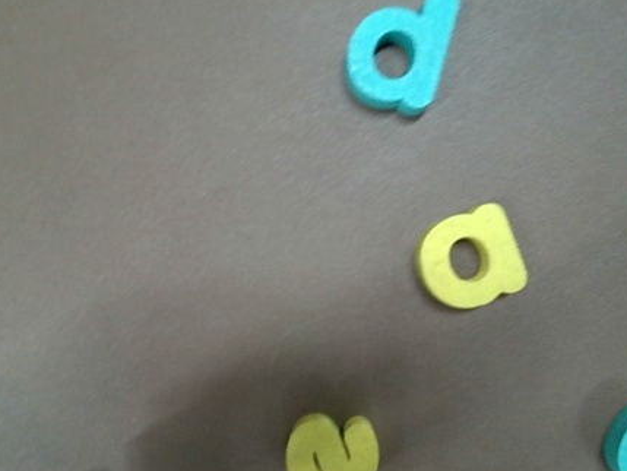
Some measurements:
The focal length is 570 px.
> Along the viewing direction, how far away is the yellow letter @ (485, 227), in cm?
14.7 cm.
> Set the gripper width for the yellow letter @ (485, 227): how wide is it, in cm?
2.6 cm.
